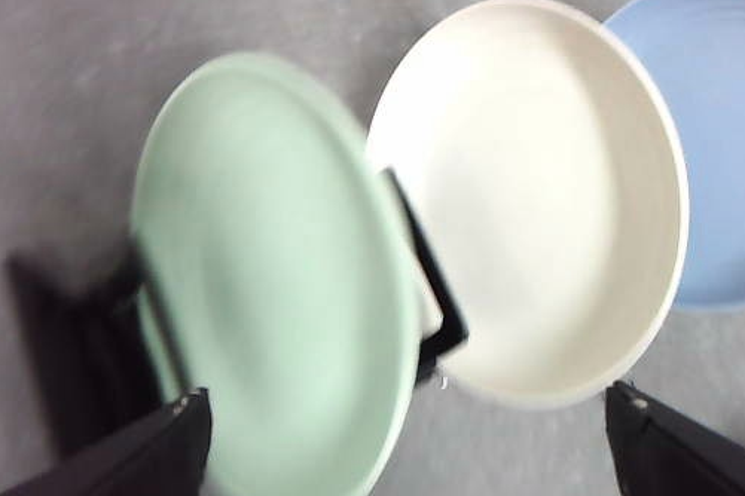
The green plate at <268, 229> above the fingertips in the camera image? yes
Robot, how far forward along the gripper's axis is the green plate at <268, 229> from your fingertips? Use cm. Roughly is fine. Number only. 18
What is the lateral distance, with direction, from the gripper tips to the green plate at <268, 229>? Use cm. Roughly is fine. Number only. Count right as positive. -7
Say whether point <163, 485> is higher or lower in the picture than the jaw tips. lower
